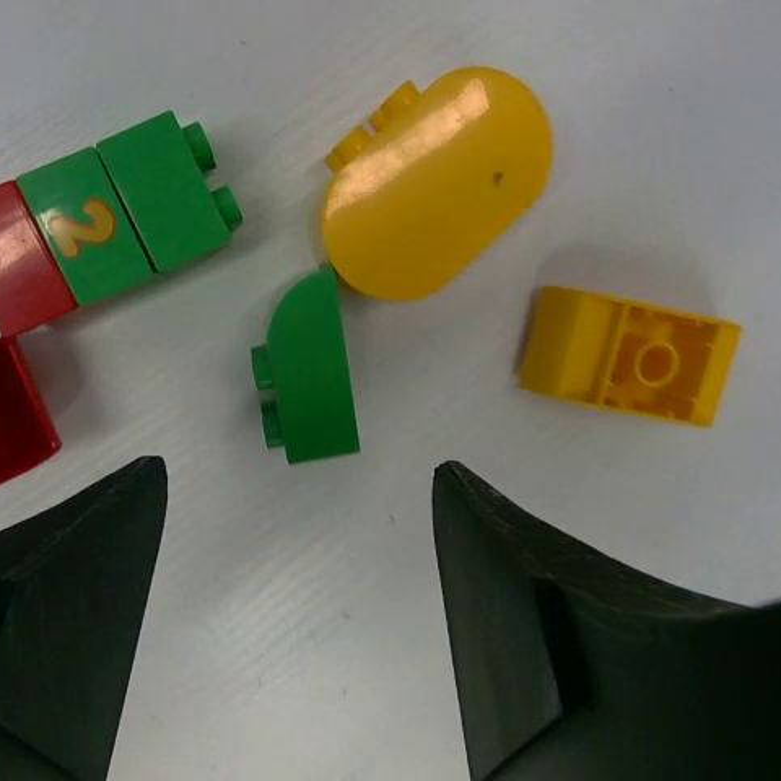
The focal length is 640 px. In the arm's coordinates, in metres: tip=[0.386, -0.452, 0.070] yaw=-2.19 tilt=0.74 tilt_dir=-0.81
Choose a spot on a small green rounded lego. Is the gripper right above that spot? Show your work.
Small green rounded lego: at (309, 366)
Where the gripper would land: (287, 461)
Gap right in the picture ≈ 0.005 m
Gap up in the picture ≈ 0.024 m
Picture right, in the arm's axes = (cos(yaw), sin(yaw)) = (cos(-2.19), sin(-2.19)) = (-0.580, -0.814)
Picture up, in the arm's axes = (-sin(yaw), cos(yaw)) = (0.814, -0.580)
Move = gap right × picture right + gap up × picture up = 0.005 × (-0.580, -0.814) + 0.024 × (0.814, -0.580) = (0.017, -0.018) m
Goal = tip + move = (0.386, -0.452) + (0.017, -0.018) = (0.403, -0.470) m
Distance to move = √(0.017² + (-0.018)²) = 0.025 m
Lined up (within 0.02 m)? 0.025 ≥ 0.02, so no
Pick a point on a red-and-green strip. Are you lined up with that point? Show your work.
Red-and-green strip: at (114, 220)
Where the gripper would land: (287, 461)
Gap right in the picture ≈ -0.039 m
Gap up in the picture ≈ 0.058 m
Picture right, in the arm's axes = (cos(yaw), sin(yaw)) = (cos(-2.19), sin(-2.19)) = (-0.580, -0.814)
Picture up, in the arm's axes = (-sin(yaw), cos(yaw)) = (0.814, -0.580)
Move = gap right × picture right + gap up × picture up = -0.039 × (-0.580, -0.814) + 0.058 × (0.814, -0.580) = (0.070, -0.002) m
Goal = tip + move = (0.386, -0.452) + (0.070, -0.002) = (0.456, -0.454) m
Distance to move = √(0.070² + (-0.002)²) = 0.070 m
Lined up (within 0.02 m)? 0.070 ≥ 0.02, so no
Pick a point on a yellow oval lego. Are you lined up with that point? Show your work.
Yellow oval lego: at (441, 163)
Where the gripper would land: (287, 461)
Gap right in the picture ≈ 0.036 m
Gap up in the picture ≈ 0.072 m
Picture right, in the arm's axes = (cos(yaw), sin(yaw)) = (cos(-2.19), sin(-2.19)) = (-0.580, -0.814)
Picture up, in the arm's axes = (-sin(yaw), cos(yaw)) = (0.814, -0.580)
Move = gap right × picture right + gap up × picture up = 0.036 × (-0.580, -0.814) + 0.072 × (0.814, -0.580) = (0.038, -0.071) m
Goal = tip + move = (0.386, -0.452) + (0.038, -0.071) = (0.424, -0.523) m
Distance to move = √(0.038² + (-0.071)²) = 0.081 m
Lined up (within 0.02 m)? 0.081 ≥ 0.02, so no
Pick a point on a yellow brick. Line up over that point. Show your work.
Yellow brick: at (632, 352)
Where the gripper would land: (287, 461)
Gap right in the picture ≈ 0.099 m
Gap up in the picture ≈ 0.026 m
Picture right, in the arm's axes = (cos(yaw), sin(yaw)) = (cos(-2.19), sin(-2.19)) = (-0.580, -0.814)
Picture up, in the arm's axes = (-sin(yaw), cos(yaw)) = (0.814, -0.580)
Move = gap right × picture right + gap up × picture up = 0.099 × (-0.580, -0.814) + 0.026 × (0.814, -0.580) = (-0.036, -0.096) m
Goal = tip + move = (0.386, -0.452) + (-0.036, -0.096) = (0.350, -0.548) m
Distance to move = √((-0.036)² + (-0.096)²) = 0.103 m
Lined up already (within 0.02 m)? 0.103 ≥ 0.02, so no
